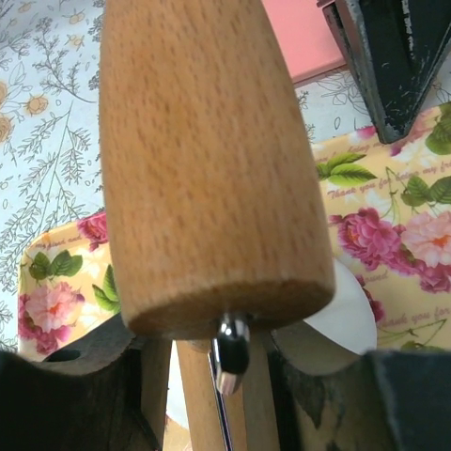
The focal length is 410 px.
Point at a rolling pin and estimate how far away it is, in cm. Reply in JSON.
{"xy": [222, 249], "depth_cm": 6.8}
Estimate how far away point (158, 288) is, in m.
0.070
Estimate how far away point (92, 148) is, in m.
0.297
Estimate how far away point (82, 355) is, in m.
0.074
